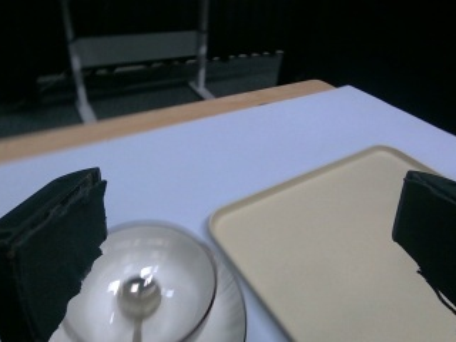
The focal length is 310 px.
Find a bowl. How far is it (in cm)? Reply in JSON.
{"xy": [153, 252], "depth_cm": 27.4}
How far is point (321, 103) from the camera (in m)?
0.680
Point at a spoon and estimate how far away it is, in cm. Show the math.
Position in the image: (140, 297)
Edge pixels: (121, 309), (156, 309)
Span in pixels = 156 − 121 = 35 px
Real span ≈ 2.7 cm
Depth = focal length × real span / span in pixels = 310 × 2.7 / 35 = 23.9 cm
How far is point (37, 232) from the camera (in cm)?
6.3
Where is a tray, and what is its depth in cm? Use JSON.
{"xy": [301, 235], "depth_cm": 37.0}
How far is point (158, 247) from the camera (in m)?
0.275
